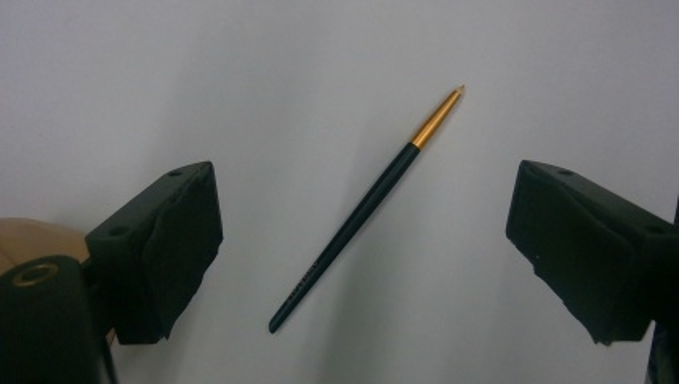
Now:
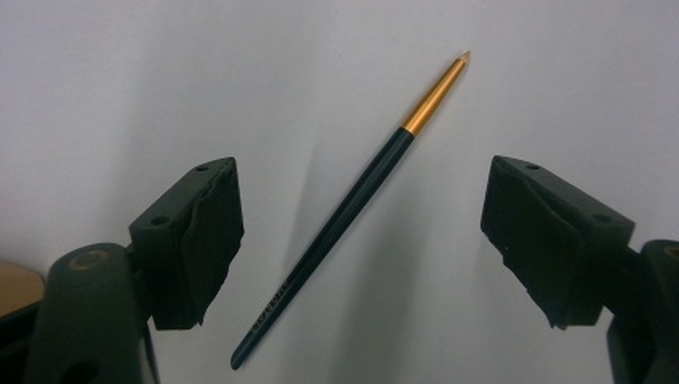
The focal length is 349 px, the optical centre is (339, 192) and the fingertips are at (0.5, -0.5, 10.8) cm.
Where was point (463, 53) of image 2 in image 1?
[459, 86]
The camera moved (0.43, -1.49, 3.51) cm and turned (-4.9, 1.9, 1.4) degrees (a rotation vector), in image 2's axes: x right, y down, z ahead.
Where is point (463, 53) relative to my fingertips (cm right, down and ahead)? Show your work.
In image 1: (459, 86)
Lens distortion: small
Corrected for the turn = (459, 86) rotated by (4.9, -1.9, -1.4) degrees = (447, 51)
Disparity in x = 447 - 463 = -16 px
Pixels from centre = 447 - 339 = 108 px
Depth = (focal length × move right - pixels from centre × move ahead) / disparity = (349 × 0.43 - 108 × 3.51) / (-16) = (150.07 - 379.08) / (-16) = -229.01 / (-16) = 14.3 cm
Right of the camera = (x - centre x) × depth / focal length = (463 - 339) × 14.3 / 349 = 5.1 cm
Down from the camera = (y - centre y) × depth / focal length = (53 - 192) × 14.3 / 349 = -5.7 cm
Offset = (right, down, depth) - fingertips = (5.1, -5.7, 14.3) - (0.5, -0.5, 10.8) = (4.6, -5.2, 3.5) cm
Between the fingers? no
